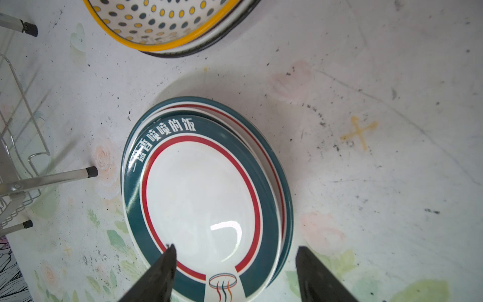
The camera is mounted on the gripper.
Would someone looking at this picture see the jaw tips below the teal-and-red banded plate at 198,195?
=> Yes
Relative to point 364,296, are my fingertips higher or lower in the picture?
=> Higher
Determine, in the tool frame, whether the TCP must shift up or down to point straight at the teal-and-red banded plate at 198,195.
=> Down
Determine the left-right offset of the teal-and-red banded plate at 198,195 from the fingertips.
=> 4.0cm to the left
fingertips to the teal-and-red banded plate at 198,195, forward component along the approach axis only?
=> Approximately 8.9cm
